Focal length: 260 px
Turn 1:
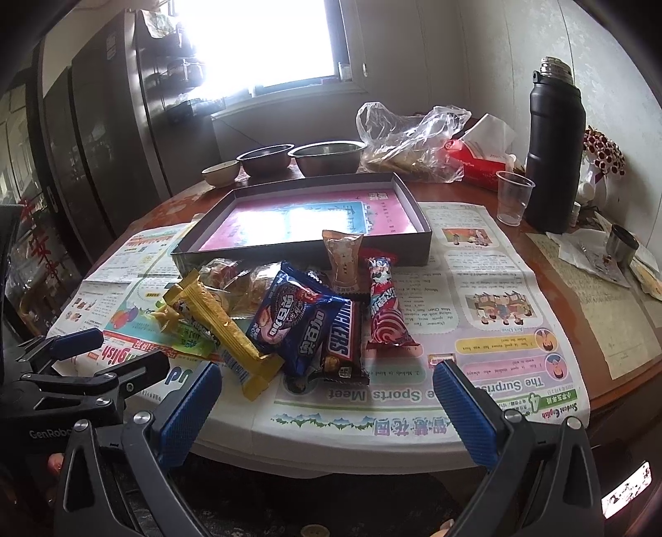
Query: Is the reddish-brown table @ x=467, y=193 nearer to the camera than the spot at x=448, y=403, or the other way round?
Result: spot at x=448, y=403
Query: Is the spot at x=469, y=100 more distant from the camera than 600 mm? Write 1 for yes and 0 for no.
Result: 1
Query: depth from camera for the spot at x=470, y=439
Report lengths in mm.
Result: 68
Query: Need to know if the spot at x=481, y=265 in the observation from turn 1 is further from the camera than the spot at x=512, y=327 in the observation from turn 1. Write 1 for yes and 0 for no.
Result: 1
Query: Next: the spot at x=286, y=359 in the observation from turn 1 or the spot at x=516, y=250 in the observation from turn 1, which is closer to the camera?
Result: spot at x=286, y=359 in the observation from turn 1
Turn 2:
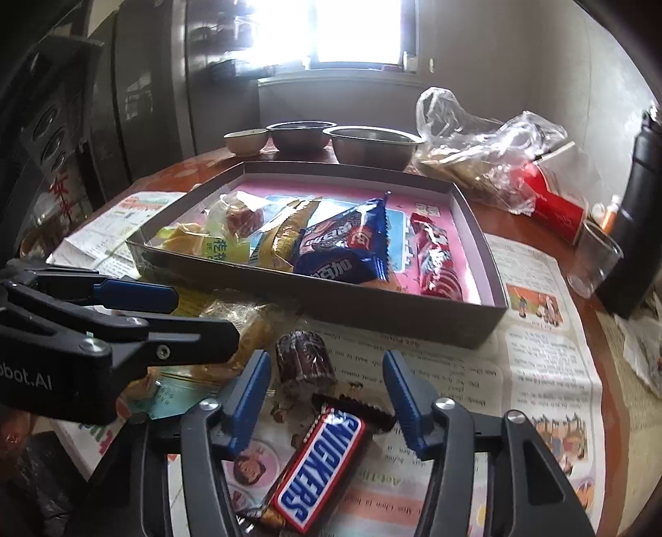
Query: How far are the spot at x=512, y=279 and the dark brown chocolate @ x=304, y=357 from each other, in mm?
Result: 213
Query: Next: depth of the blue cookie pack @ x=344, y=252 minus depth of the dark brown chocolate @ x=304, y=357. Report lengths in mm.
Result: 23
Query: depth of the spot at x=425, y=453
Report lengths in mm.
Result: 62
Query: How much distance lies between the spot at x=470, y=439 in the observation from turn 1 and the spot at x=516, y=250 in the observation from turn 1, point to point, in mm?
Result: 300
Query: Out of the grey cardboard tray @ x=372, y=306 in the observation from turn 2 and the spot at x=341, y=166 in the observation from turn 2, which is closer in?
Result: grey cardboard tray @ x=372, y=306 in the observation from turn 2
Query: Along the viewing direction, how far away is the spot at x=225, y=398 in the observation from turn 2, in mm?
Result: 78
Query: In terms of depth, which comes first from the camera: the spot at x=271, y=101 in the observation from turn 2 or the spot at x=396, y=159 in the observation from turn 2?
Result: spot at x=396, y=159 in the observation from turn 2
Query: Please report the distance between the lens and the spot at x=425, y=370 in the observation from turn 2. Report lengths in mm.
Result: 138
